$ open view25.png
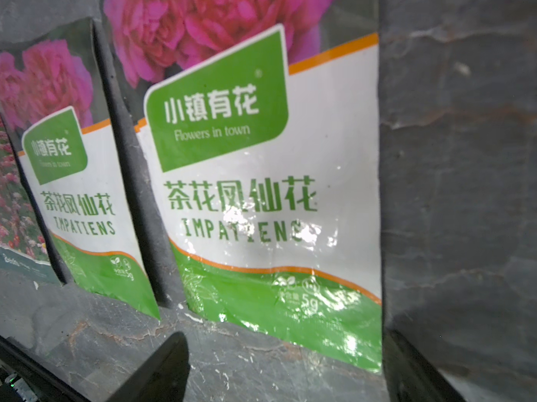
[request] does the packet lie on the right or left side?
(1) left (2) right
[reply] 1
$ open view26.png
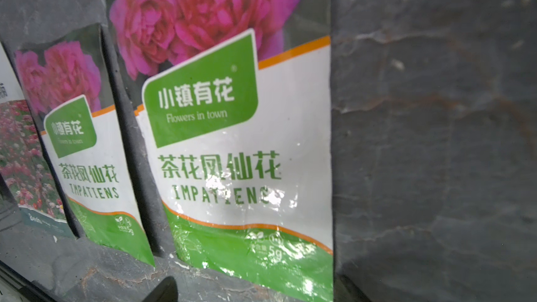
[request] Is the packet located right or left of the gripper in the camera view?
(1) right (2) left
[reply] 2
